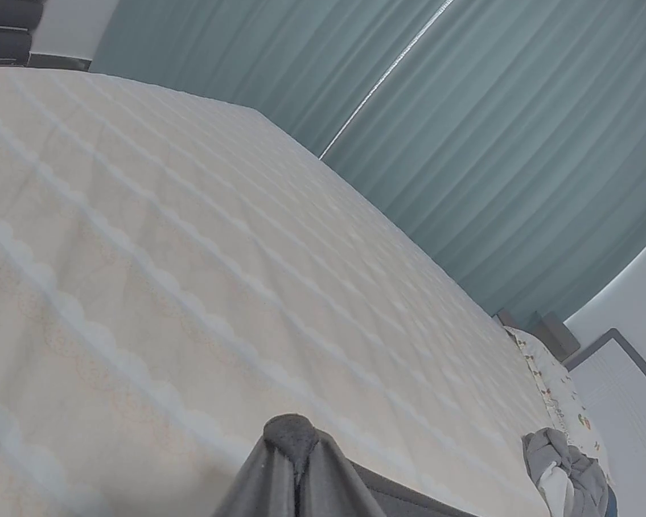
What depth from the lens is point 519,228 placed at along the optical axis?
56.70 inches

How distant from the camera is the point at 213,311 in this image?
0.228 metres

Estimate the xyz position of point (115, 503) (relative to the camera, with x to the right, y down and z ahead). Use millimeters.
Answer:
(-97, 115, 90)

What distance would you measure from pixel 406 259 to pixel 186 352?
0.718 metres

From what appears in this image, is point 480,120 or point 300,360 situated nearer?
point 300,360

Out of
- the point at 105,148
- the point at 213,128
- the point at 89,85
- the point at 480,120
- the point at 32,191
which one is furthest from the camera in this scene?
the point at 480,120

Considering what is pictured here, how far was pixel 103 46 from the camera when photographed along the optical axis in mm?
1427

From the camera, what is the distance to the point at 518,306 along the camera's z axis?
161.0 cm

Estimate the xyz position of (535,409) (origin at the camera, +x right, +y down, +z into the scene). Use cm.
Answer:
(65.8, 43.7, 72.3)

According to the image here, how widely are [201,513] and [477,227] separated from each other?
1.644 metres

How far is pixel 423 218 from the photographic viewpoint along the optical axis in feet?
4.909

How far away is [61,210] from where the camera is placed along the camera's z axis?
0.608 feet

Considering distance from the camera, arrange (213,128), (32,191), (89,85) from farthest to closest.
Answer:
(213,128)
(89,85)
(32,191)

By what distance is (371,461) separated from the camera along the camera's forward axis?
217 mm

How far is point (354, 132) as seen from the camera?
1.417m

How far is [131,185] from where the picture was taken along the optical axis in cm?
27.0

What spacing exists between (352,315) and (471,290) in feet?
4.803

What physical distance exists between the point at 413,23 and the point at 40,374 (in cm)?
171.2

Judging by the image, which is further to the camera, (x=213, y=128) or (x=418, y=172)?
(x=418, y=172)

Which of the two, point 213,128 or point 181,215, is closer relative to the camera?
point 181,215

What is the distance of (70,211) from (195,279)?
123 mm

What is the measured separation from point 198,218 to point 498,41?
162.0 centimetres

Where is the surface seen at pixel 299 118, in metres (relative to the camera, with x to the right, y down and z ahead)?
(-0.109, -0.710, 1.428)
